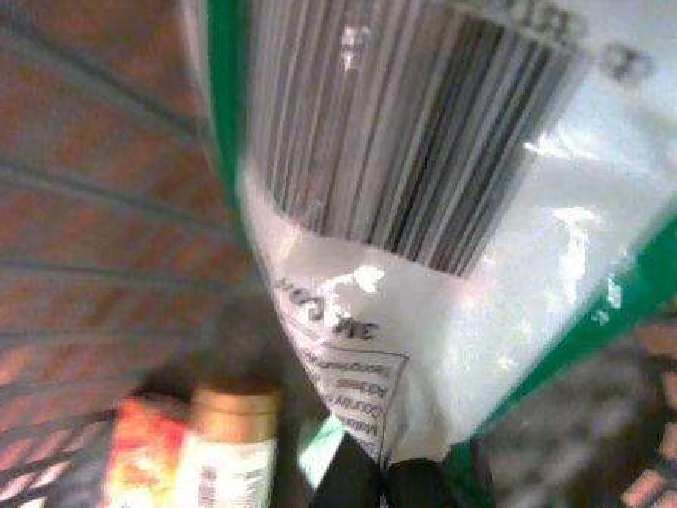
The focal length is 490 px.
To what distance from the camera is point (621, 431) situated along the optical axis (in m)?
0.242

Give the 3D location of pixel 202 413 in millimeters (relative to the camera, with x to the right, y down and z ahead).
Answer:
(-68, 81, 255)

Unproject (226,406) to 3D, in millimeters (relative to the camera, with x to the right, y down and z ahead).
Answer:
(-56, 78, 255)

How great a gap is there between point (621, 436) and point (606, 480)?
0.94 inches

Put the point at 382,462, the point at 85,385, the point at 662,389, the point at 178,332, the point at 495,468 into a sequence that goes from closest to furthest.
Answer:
the point at 382,462 → the point at 662,389 → the point at 495,468 → the point at 85,385 → the point at 178,332

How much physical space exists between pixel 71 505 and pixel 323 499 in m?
0.334

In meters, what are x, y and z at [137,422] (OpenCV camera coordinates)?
(-0.115, 0.098, 0.293)

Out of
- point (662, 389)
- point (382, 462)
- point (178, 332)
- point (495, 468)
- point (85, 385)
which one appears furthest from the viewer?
point (178, 332)

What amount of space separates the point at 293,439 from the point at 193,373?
7.4cm

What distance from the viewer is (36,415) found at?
0.889 ft

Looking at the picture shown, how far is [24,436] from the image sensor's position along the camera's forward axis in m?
0.274

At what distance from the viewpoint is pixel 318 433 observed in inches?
11.26

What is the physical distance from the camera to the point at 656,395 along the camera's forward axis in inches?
9.32

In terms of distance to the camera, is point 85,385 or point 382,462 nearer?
point 382,462

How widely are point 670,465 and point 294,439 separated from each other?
0.197 m

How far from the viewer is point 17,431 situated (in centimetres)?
26.9

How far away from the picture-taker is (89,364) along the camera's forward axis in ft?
0.907

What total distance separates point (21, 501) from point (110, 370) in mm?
104

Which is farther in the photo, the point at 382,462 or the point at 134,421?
the point at 134,421

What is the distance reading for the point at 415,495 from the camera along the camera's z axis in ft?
0.208

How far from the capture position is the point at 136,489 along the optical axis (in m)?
0.286

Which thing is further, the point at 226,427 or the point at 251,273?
the point at 251,273

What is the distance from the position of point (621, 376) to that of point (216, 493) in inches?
8.69
